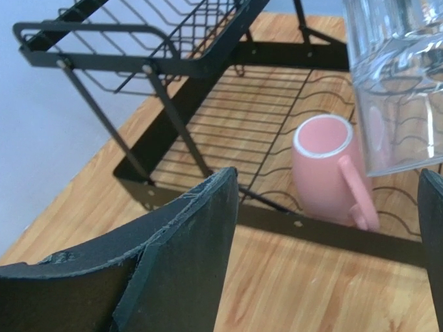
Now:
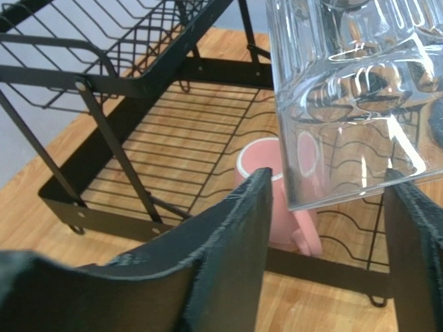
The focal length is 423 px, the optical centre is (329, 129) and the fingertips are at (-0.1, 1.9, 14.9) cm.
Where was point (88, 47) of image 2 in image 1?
[152, 30]
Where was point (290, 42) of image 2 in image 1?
[365, 16]
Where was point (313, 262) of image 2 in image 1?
[371, 236]
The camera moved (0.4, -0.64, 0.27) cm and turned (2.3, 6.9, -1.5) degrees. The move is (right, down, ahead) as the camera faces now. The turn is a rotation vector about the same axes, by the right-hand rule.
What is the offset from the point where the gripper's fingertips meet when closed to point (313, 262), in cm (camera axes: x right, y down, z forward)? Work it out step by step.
In image 1: (371, 236)
Lens distortion: small
With the camera's turn undone = (371, 236) rotated by (-2.3, -6.9, 1.5) degrees = (317, 254)
Disparity in y = 254 - 262 = -8 px, too small to triangulate
Depth ≈ 38.5 cm
Right of the camera = (x - centre x) * depth / focal length = (313 - 329) * 38.5 / 423 = -1.5 cm
Down from the camera = (y - centre y) * depth / focal length = (262 - 129) * 38.5 / 423 = 12.1 cm
From the fingertips = (right, down, depth) - fingertips = (-1.5, 12.1, 38.5) - (-0.1, 1.9, 14.9) = (-1.4, 10.2, 23.6) cm
If I closed now, would that point be between the fingertips? no
